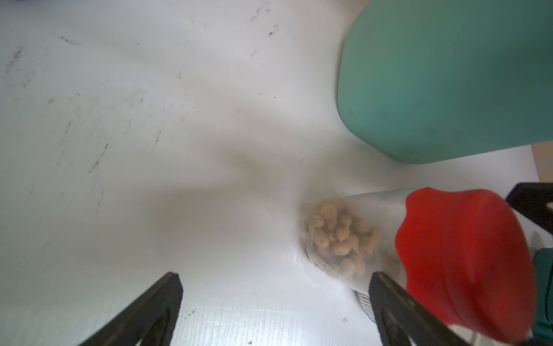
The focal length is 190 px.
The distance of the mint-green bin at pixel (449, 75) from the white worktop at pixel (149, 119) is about 0.236 m.
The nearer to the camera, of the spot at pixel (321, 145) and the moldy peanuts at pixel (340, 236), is the moldy peanuts at pixel (340, 236).
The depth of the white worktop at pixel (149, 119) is 0.156 m.
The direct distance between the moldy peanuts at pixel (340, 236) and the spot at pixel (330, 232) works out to 0.011 m.
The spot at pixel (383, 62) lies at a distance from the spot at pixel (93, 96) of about 0.243 m.
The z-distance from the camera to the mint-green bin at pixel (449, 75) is 0.146 m.
